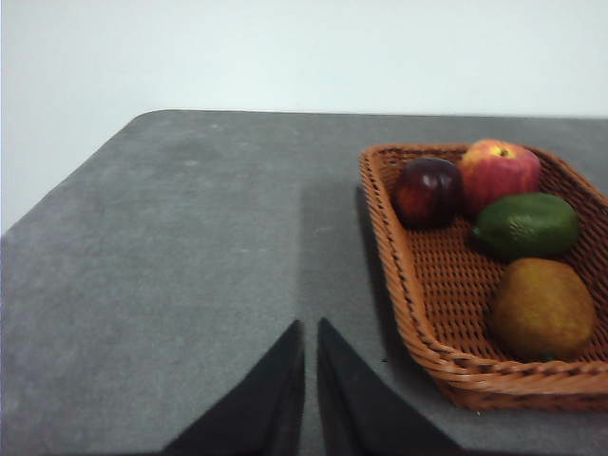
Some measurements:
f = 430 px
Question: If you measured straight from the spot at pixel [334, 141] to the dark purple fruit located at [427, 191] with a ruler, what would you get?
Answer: 277 mm.

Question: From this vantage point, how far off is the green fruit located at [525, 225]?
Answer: 338 mm.

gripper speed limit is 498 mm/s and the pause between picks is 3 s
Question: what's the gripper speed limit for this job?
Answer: the gripper speed limit is 498 mm/s.

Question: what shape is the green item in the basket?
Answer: oval

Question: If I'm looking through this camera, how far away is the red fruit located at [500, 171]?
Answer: 376 mm.

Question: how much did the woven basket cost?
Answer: can't tell from the photo

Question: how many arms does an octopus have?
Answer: eight

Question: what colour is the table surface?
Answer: dark grey

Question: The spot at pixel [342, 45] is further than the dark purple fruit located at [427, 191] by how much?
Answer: 291 mm.

